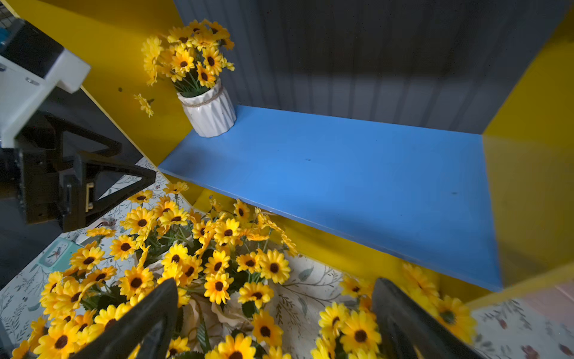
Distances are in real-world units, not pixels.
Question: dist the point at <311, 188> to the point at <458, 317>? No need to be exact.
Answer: 192mm.

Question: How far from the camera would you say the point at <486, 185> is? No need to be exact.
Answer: 248mm.

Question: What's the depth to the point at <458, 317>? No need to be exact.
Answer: 182mm.

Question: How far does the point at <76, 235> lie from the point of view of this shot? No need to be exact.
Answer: 490mm.

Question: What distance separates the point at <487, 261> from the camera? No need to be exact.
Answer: 202mm.

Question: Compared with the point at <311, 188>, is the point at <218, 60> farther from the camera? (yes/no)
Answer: Yes.

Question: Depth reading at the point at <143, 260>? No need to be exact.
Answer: 261mm.

